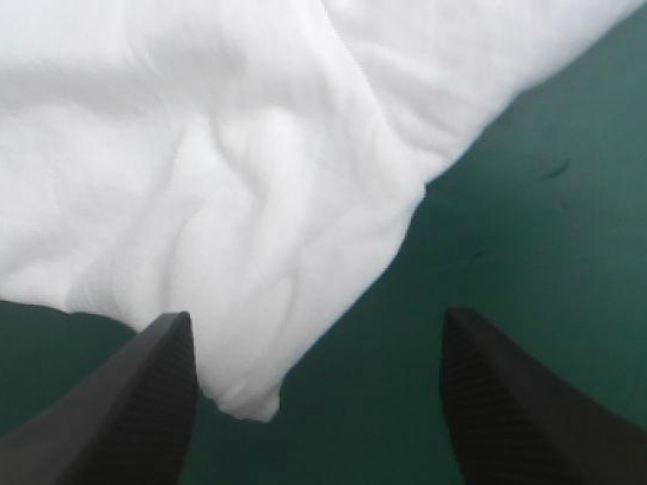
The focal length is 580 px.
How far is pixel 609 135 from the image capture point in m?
0.162

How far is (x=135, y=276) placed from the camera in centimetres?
19.4

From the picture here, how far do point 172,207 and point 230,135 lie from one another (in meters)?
0.031

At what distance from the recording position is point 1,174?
19.1 cm

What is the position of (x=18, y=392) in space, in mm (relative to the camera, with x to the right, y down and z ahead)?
(-112, 55, 217)

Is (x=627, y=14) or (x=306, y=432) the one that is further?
(x=306, y=432)

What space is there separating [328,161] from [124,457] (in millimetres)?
108

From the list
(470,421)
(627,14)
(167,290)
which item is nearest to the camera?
(470,421)

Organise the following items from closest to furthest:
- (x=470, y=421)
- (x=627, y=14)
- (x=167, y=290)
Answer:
1. (x=470, y=421)
2. (x=627, y=14)
3. (x=167, y=290)

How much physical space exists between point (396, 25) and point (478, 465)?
11.3 centimetres

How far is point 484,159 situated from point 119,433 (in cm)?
12.5

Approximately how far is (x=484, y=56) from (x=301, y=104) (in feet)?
0.172

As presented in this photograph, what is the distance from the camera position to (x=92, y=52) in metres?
0.172

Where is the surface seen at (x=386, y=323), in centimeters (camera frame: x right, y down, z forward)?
(2.0, 2.6, 18.9)

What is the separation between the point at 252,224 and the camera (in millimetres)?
181

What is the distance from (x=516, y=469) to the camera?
8.7 centimetres

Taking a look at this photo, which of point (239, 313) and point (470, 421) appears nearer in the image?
point (470, 421)

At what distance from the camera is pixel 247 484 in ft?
0.700

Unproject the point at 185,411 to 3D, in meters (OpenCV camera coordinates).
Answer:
(-0.027, 0.033, 0.116)

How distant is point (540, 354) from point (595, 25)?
0.317 feet

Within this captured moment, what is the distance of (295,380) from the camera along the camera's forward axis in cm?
19.9

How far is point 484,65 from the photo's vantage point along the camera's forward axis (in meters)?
0.160

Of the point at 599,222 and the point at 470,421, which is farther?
the point at 599,222
